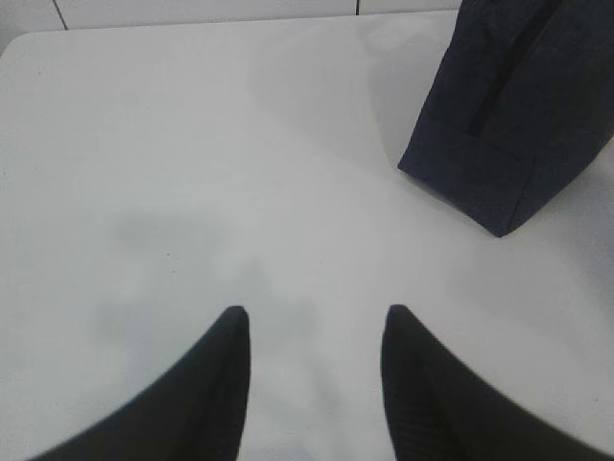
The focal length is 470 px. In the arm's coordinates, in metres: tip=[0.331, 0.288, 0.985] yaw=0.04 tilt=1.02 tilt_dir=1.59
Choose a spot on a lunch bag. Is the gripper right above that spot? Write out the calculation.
Lunch bag: pixel (508, 116)
Going straight down, the gripper lands: below the picture
Offset right in the picture ~ 0.156 m
Offset up in the picture ~ 0.238 m
Picture right, in the arm's axes = (cos(yaw), sin(yaw)) = (cos(0.04), sin(0.04)) = (0.999, 0.040)
Picture up, in the arm's axes = (-sin(yaw), cos(yaw)) = (-0.040, 0.999)
Move = offset right * picture right + offset up * picture up = 0.156 * (0.999, 0.040) + 0.238 * (-0.040, 0.999) = (0.146, 0.244) m
New position = tip + move = (0.331, 0.288) + (0.146, 0.244) = (0.477, 0.532) m
Length of the move = sqrt(0.146**2 + 0.244**2) = 0.284 m
Lined up (within 0.02 m)? 0.284 >= 0.02, so no
